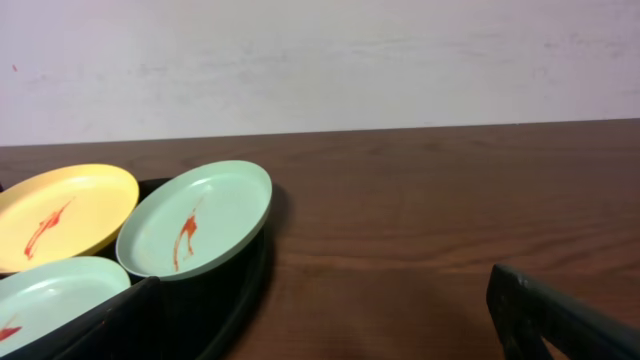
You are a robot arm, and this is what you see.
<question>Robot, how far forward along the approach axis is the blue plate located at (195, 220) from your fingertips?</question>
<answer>25.5 cm.</answer>
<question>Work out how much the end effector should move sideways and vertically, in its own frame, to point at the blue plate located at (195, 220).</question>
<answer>Left 14.5 cm, down 13.2 cm.</answer>
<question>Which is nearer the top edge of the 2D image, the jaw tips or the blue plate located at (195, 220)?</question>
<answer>The blue plate located at (195, 220).</answer>
